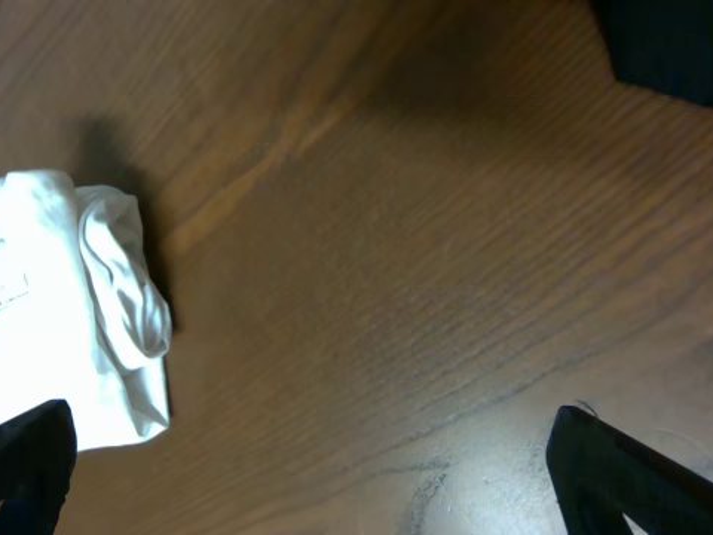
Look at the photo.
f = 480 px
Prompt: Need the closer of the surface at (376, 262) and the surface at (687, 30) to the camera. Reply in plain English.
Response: The surface at (687, 30).

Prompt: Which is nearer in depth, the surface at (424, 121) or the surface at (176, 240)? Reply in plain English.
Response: The surface at (424, 121).

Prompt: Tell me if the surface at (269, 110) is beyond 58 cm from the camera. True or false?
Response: False

